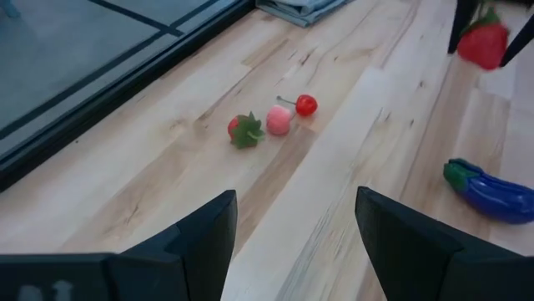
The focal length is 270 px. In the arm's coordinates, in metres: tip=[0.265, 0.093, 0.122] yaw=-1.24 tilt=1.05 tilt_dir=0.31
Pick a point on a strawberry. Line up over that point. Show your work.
Strawberry: pixel (482, 43)
Where the gripper would land: (278, 286)
Error right in the picture ≈ 0.149 m
Error up in the picture ≈ 0.135 m
Picture right, in the arm's axes = (cos(yaw), sin(yaw)) = (cos(-1.24), sin(-1.24)) = (0.325, -0.946)
Picture up, in the arm's axes = (-sin(yaw), cos(yaw)) = (0.946, 0.325)
Move = error right * picture right + error up * picture up = 0.149 * (0.325, -0.946) + 0.135 * (0.946, 0.325) = (0.176, -0.097) m
Goal = tip + move = (0.265, 0.093) + (0.176, -0.097) = (0.441, -0.004) m
Length of the move = sqrt(0.176^2 + (-0.097)^2) = 0.201 m
Already lined up (within 0.02 m)? 0.201 >= 0.02, so no
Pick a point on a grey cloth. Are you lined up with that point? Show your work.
Grey cloth: pixel (304, 17)
Where the gripper would land: (278, 286)
Error right in the picture ≈ 0.049 m
Error up in the picture ≈ 0.387 m
Picture right, in the arm's axes = (cos(yaw), sin(yaw)) = (cos(-1.24), sin(-1.24)) = (0.325, -0.946)
Picture up, in the arm's axes = (-sin(yaw), cos(yaw)) = (0.946, 0.325)
Move = error right * picture right + error up * picture up = 0.049 * (0.325, -0.946) + 0.387 * (0.946, 0.325) = (0.382, 0.079) m
Goal = tip + move = (0.265, 0.093) + (0.382, 0.079) = (0.647, 0.172) m
Length of the move = sqrt(0.382^2 + 0.079^2) = 0.390 m
Lined up (within 0.02 m)? 0.390 >= 0.02, so no
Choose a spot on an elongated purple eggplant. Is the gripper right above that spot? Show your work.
Elongated purple eggplant: pixel (499, 197)
Where the gripper would land: (278, 286)
Error right in the picture ≈ 0.186 m
Error up in the picture ≈ 0.060 m
Picture right, in the arm's axes = (cos(yaw), sin(yaw)) = (cos(-1.24), sin(-1.24)) = (0.325, -0.946)
Picture up, in the arm's axes = (-sin(yaw), cos(yaw)) = (0.946, 0.325)
Move = error right * picture right + error up * picture up = 0.186 * (0.325, -0.946) + 0.060 * (0.946, 0.325) = (0.117, -0.156) m
Goal = tip + move = (0.265, 0.093) + (0.117, -0.156) = (0.382, -0.063) m
Length of the move = sqrt(0.117^2 + (-0.156)^2) = 0.195 m
Lined up (within 0.02 m)? 0.195 >= 0.02, so no
